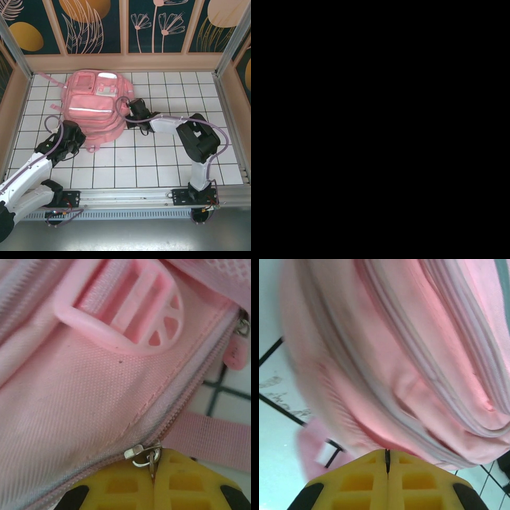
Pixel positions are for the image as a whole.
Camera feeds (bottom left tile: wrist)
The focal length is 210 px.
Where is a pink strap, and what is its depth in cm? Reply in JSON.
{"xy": [244, 442], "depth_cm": 11.9}
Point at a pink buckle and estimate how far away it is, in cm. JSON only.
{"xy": [133, 310], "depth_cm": 6.9}
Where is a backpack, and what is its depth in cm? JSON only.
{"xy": [59, 416], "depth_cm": 6.8}
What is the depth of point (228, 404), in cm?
12.6
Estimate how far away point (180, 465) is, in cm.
7.4
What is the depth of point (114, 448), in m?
0.07
